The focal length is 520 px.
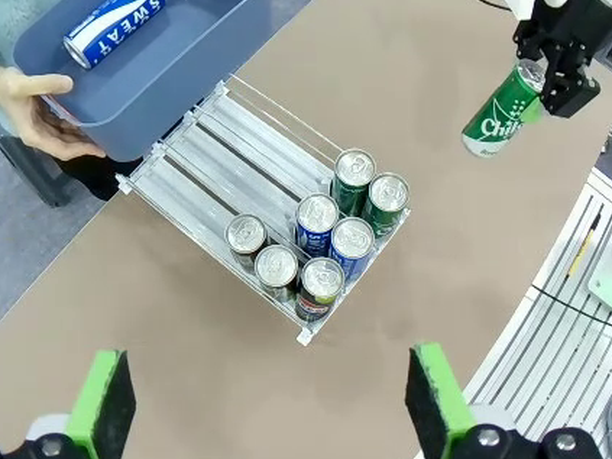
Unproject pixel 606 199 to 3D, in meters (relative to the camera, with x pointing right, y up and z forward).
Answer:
(0.618, 0.053, 0.945)

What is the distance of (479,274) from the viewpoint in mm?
752

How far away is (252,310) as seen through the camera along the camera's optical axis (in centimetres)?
73.1

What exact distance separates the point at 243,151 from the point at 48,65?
332 millimetres

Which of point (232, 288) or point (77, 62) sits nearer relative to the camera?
point (77, 62)

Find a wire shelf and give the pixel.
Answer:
(236, 178)

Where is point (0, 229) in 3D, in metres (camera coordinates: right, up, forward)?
(-1.113, -0.014, 1.680)

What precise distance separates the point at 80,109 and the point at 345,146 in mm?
409

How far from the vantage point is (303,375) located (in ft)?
2.31

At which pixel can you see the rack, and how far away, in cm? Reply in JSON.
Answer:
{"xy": [233, 146], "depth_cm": 80.5}

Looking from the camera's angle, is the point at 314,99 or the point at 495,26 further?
the point at 495,26

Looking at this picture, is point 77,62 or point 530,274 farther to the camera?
point 530,274

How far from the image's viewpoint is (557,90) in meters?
0.48

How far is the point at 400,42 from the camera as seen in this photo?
879 millimetres

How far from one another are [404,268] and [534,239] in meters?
0.22

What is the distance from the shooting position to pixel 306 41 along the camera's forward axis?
87.7 centimetres

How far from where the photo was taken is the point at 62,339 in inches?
27.88

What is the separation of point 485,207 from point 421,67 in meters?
0.27

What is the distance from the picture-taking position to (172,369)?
2.299 feet

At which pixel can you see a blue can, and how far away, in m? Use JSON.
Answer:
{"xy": [112, 22], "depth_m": 0.556}
